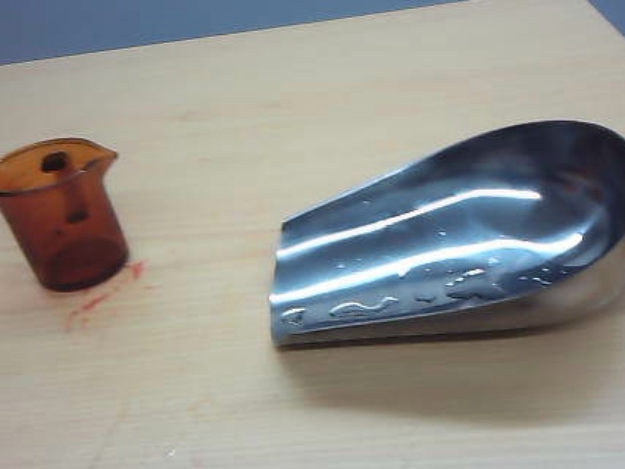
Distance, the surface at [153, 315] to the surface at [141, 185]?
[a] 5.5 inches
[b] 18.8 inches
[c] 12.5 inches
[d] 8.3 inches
a
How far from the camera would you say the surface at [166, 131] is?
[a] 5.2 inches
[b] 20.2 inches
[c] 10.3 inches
b
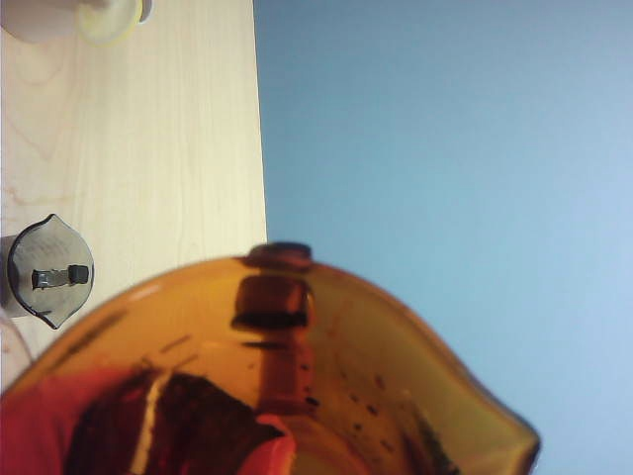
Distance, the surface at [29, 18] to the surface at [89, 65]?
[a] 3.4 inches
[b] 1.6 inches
a
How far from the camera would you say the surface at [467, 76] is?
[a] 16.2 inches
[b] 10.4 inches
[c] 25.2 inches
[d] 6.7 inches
c
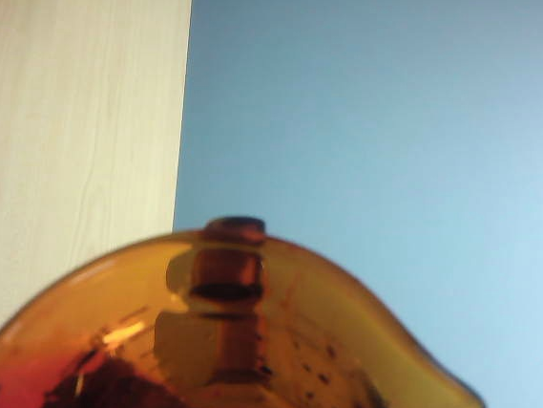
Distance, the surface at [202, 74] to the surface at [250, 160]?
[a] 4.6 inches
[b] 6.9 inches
b
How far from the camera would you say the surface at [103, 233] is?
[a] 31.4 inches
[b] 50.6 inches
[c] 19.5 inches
c
